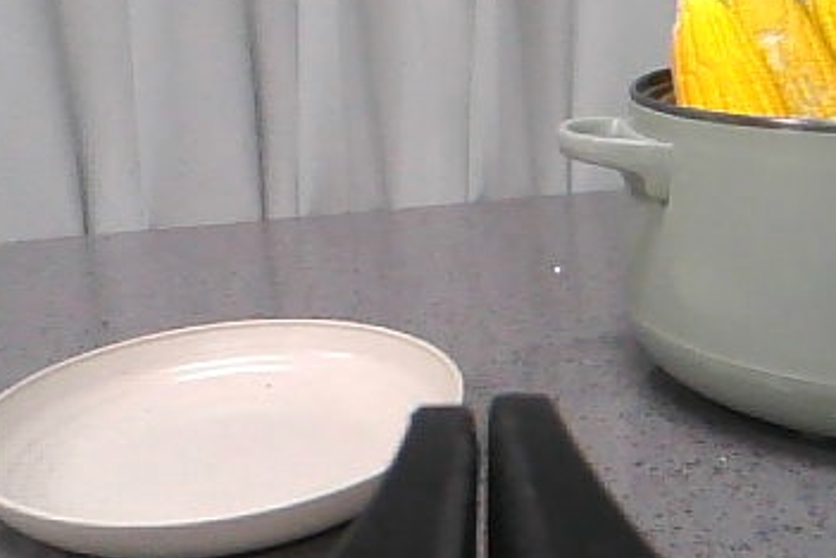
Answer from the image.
The bare white plate at (225, 437) - right of the hand or not? Answer in JSON.
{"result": false}
How much does the wrist need to advance for the fingertips to be even with the bare white plate at (225, 437), in meters? Answer in JSON.
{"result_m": 0.31}
